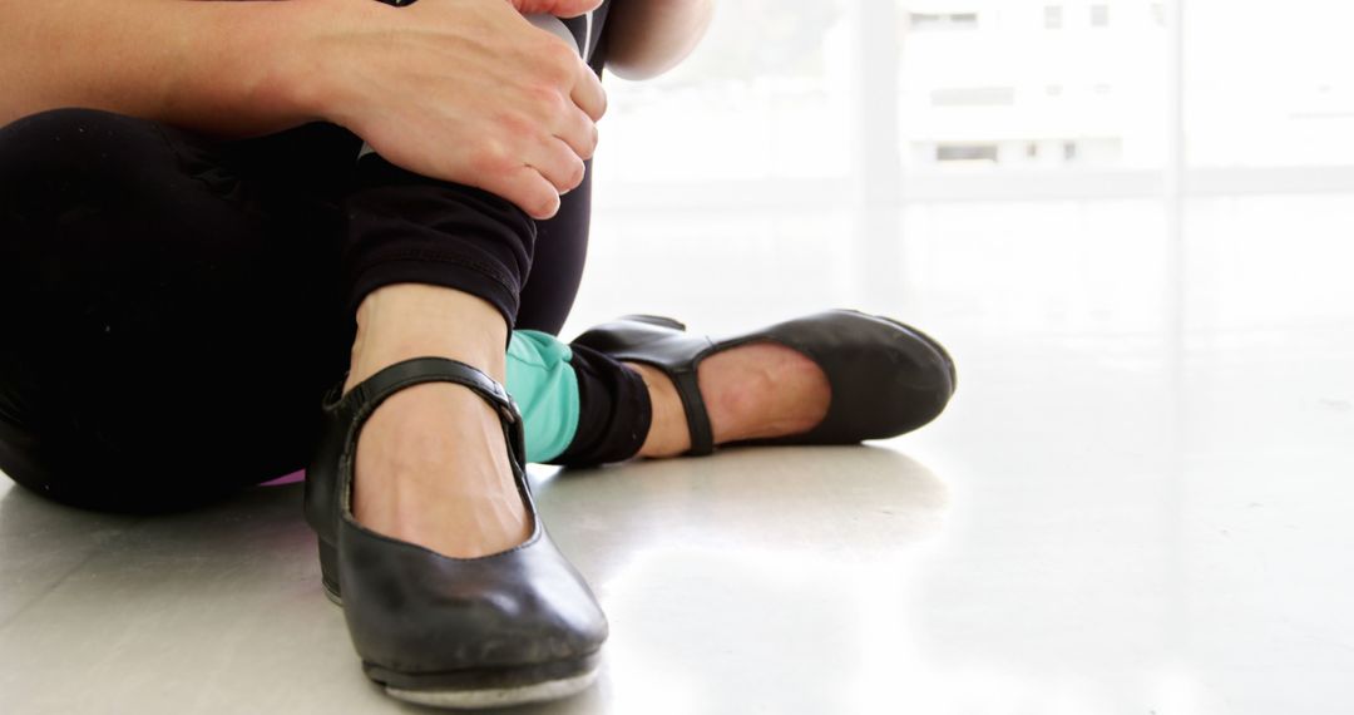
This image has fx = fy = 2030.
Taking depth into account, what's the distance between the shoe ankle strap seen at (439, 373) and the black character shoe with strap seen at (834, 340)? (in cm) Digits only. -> 40.5
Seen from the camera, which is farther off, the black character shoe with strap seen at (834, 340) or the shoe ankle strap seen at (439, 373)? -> black character shoe with strap
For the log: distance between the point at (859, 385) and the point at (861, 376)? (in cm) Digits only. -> 0.6
